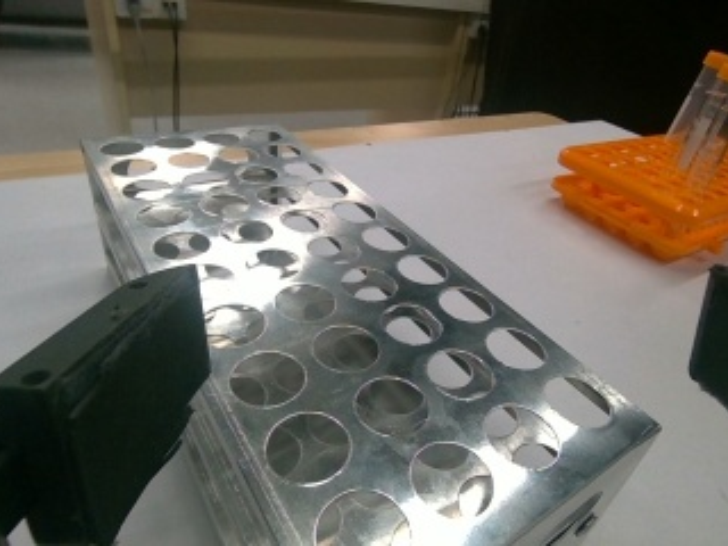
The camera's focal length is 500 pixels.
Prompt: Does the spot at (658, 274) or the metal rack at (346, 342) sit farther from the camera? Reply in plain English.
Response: Probably the spot at (658, 274).

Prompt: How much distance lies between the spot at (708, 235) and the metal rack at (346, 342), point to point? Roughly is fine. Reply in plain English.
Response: My estimate is 34 centimetres.

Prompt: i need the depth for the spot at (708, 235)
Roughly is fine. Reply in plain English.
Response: Depth: 35 centimetres.

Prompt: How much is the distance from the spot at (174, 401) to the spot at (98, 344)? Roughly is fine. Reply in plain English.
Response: That's roughly 2 centimetres.

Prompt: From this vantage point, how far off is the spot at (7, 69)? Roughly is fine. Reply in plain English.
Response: Looks like 281 centimetres.

